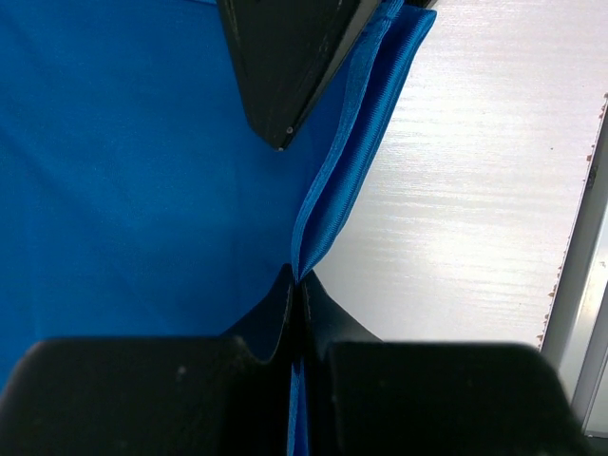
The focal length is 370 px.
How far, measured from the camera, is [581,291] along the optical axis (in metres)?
0.164

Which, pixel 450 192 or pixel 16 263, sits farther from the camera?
pixel 16 263

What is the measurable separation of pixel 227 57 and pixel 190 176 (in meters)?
0.052

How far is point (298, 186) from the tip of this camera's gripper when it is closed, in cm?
3.8

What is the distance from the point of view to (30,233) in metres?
0.177

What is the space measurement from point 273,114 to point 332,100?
5.6 cm

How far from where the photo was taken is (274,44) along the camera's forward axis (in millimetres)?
85

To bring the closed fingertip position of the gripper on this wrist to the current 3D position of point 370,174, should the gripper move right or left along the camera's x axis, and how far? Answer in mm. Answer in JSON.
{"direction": "right", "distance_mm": 31}

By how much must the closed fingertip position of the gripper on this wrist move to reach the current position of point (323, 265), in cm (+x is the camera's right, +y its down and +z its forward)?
(1.2, -0.2, 2.3)

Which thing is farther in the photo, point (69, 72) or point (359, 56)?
point (69, 72)

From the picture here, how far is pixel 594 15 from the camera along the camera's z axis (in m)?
0.137

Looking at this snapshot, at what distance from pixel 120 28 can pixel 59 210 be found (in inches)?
3.37

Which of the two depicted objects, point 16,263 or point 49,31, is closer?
point 49,31

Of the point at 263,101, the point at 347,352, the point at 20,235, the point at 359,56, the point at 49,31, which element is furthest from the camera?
the point at 20,235

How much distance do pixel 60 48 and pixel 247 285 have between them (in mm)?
128

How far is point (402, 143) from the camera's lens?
6.11 inches

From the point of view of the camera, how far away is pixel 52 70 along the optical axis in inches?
6.19

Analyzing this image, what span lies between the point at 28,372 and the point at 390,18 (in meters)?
0.132

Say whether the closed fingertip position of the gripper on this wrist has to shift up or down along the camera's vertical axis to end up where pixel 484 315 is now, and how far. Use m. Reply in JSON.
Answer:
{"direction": "down", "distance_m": 0.021}

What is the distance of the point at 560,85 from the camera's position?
144 mm

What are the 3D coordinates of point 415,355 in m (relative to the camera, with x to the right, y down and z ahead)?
(0.010, 0.011, 0.033)

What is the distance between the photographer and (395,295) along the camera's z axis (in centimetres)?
17.3

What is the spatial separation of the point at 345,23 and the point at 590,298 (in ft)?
0.542

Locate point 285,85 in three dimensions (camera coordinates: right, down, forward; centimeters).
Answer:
(-0.5, -3.5, 8.9)

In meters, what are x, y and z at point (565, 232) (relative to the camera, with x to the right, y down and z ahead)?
(0.112, 0.001, 0.158)

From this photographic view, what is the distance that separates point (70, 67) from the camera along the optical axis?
0.156 m

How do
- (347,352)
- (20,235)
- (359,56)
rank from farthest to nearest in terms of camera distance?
1. (20,235)
2. (359,56)
3. (347,352)
